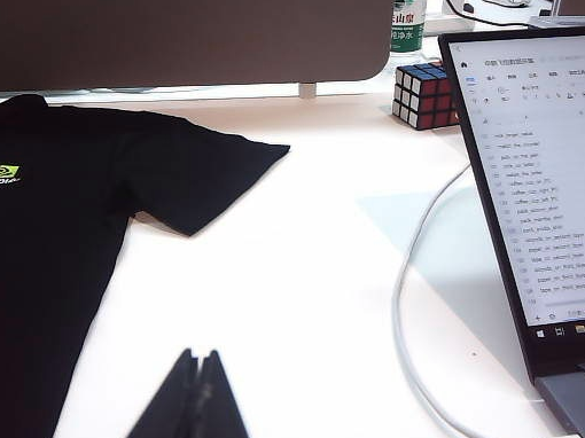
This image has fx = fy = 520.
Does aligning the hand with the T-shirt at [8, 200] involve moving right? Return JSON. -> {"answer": false}
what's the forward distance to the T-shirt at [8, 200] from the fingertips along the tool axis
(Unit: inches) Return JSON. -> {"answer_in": 12.2}
